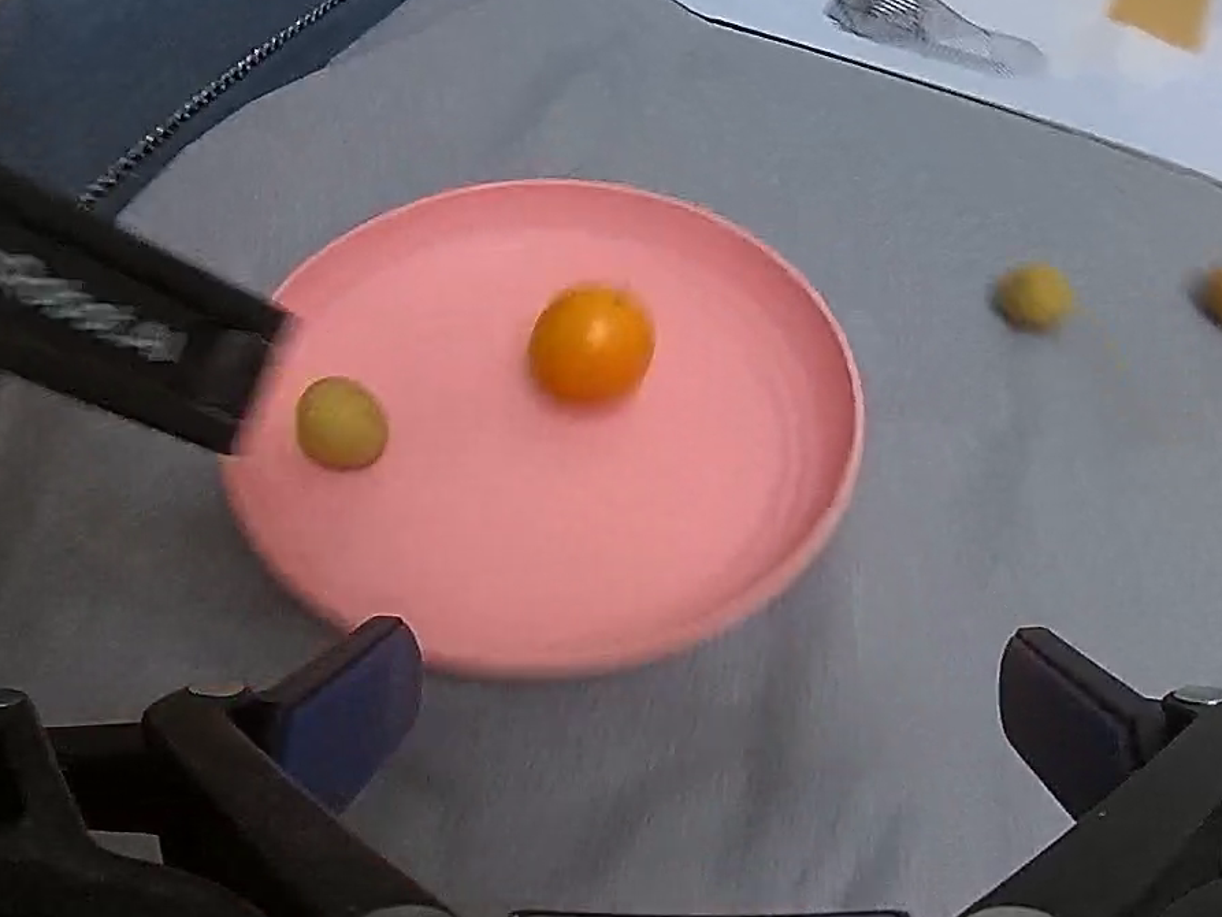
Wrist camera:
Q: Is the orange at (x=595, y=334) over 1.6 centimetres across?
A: yes
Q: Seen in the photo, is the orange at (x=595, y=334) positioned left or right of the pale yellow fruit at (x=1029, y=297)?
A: left
